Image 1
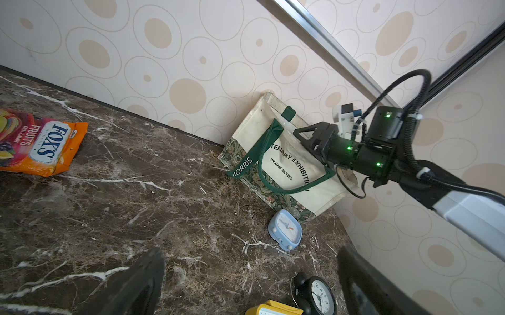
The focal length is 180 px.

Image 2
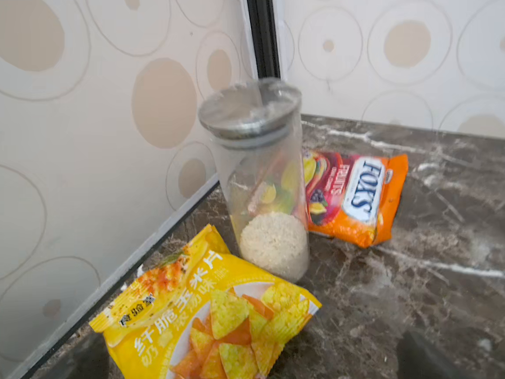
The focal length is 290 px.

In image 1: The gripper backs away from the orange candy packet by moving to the right.
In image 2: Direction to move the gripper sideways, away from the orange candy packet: left.
